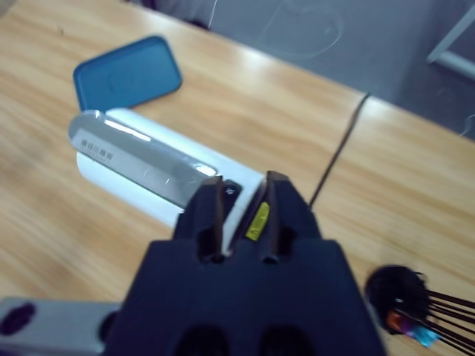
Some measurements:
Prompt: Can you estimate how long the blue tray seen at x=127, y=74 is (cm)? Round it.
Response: 24

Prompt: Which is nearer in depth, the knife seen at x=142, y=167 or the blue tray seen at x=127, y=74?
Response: knife

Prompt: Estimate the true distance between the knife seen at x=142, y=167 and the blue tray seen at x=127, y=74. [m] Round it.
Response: 0.42

